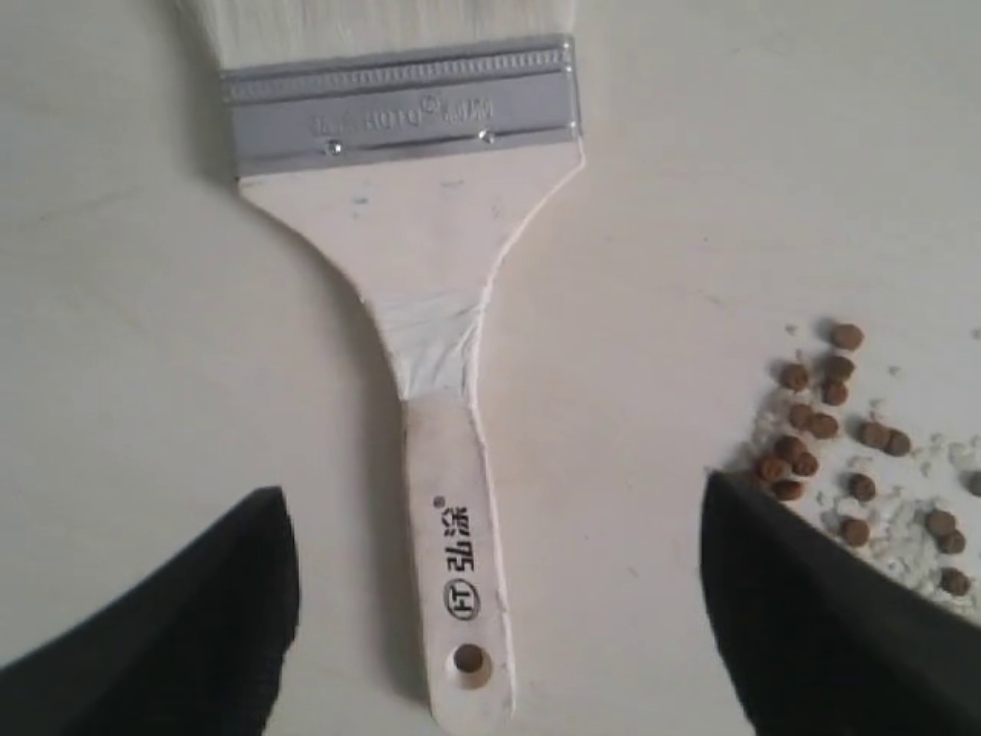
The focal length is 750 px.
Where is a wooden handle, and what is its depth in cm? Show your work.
Position in the image: (468, 652)
Opposite edges: (416, 570), (500, 560)
Apparent size = sqrt((500 - 416)^2 + (570 - 560)^2) = 85 px
Actual size ≈ 2.4 cm
Distance = focal length * actual size / apparent size = 750 * 2.4 / 85 = 21.2 cm
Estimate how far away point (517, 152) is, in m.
0.213
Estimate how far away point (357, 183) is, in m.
0.215
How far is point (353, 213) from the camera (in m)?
0.215
